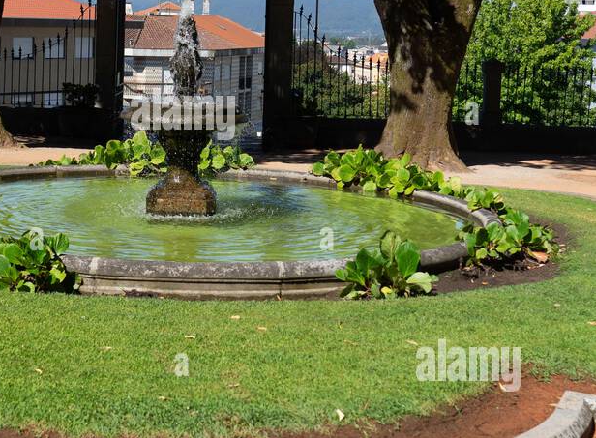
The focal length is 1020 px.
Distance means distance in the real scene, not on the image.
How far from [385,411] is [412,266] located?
264cm

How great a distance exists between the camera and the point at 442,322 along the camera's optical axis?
7.15 m

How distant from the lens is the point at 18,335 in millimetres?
6281

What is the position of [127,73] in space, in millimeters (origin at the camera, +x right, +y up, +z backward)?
(-4353, 3732, -25768)

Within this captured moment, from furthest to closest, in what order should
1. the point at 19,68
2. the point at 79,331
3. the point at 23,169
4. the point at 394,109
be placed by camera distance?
the point at 19,68 > the point at 394,109 > the point at 23,169 > the point at 79,331

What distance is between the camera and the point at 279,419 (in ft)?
17.3

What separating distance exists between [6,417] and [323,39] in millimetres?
18191

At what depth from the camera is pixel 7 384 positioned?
546 centimetres

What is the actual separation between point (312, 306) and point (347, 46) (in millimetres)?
14509

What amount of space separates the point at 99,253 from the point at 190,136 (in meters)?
2.71

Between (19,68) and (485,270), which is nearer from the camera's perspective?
(485,270)

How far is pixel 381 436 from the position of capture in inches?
208

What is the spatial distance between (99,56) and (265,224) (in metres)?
12.9

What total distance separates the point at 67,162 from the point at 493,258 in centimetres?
688

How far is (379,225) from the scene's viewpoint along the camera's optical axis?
11.2 meters

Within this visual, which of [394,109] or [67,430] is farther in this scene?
[394,109]

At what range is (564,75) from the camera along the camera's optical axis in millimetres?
25195

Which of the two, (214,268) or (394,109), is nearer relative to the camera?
(214,268)

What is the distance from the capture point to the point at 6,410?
5.13 m

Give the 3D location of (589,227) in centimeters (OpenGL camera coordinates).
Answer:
(317, -8, -1166)

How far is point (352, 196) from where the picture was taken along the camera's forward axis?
42.8ft

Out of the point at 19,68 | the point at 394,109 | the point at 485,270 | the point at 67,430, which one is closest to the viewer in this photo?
the point at 67,430

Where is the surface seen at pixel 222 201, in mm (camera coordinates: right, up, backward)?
(-929, 213, -12515)
